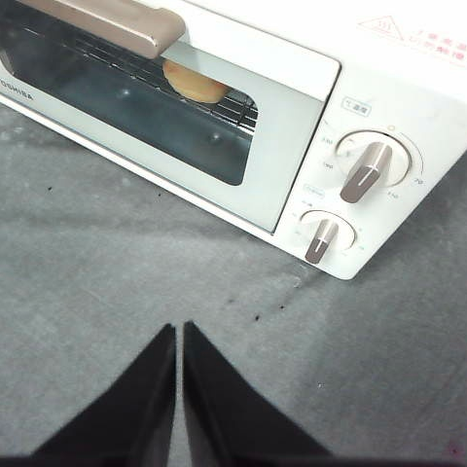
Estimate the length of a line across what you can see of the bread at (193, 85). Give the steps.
Real size ≈ 4.2 cm
Opposite edges: (163, 72), (221, 98)
Size in pixels = sqrt((221 - 163)^2 + (98 - 72)^2) = 64 px
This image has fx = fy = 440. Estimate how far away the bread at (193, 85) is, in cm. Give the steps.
Depth = focal length * real size / size in pixels = 440 * 4.2 / 64 = 28.9 cm
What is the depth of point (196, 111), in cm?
41.6
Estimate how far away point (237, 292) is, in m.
0.353
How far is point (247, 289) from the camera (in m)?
0.354
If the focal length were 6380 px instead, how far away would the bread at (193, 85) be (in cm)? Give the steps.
Depth = focal length * real size / size in pixels = 6380 * 4.2 / 64 = 418.7 cm
